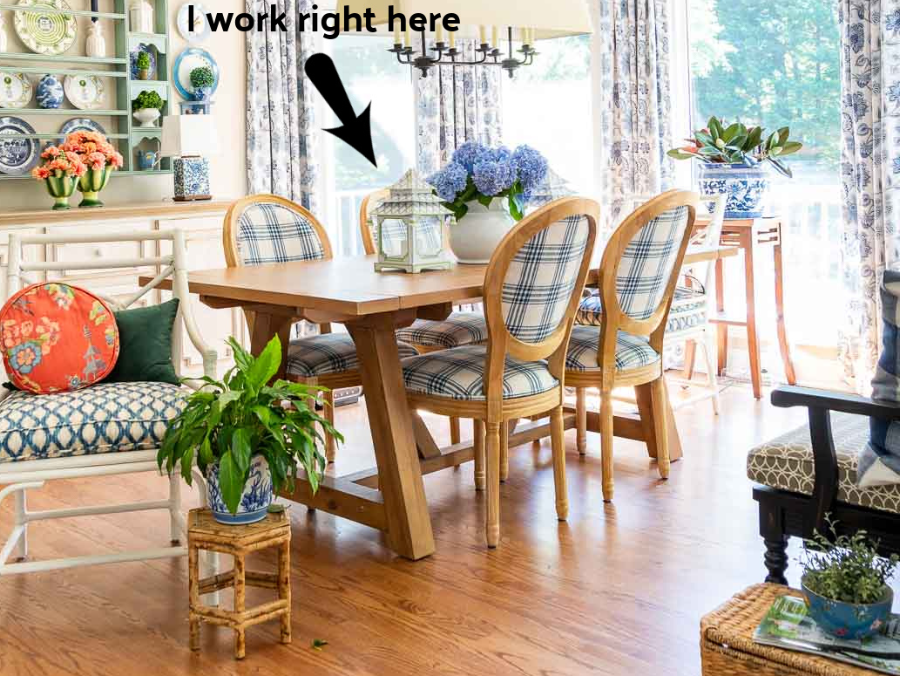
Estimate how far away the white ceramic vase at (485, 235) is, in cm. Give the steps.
Edges: (477, 201), (477, 264)
Real size ≈ 21.6 cm
Apparent size = 264 - 201 = 63 px
Focal length ≈ 1050 px
Depth = focal length × real size / apparent size = 1050 × 21.6 / 63 = 360.0 cm
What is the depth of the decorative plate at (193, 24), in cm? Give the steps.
Edges: (192, 3), (192, 41)
Real size ≈ 19.4 cm
Apparent size = 41 - 3 = 38 px
Depth = focal length × real size / apparent size = 1050 × 19.4 / 38 = 536.1 cm
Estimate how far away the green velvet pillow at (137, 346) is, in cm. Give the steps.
Edges: (174, 298), (174, 384)
Real size ≈ 24.6 cm
Apparent size = 384 - 298 = 86 px
Depth = focal length × real size / apparent size = 1050 × 24.6 / 86 = 300.3 cm
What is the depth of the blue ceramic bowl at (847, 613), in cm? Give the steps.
Edges: (802, 594), (893, 595)
Real size ≈ 15.1 cm
Apparent size = √((893 - 802)² + (595 - 594)²) = 91 px
Depth = focal length × real size / apparent size = 1050 × 15.1 / 91 = 174.2 cm
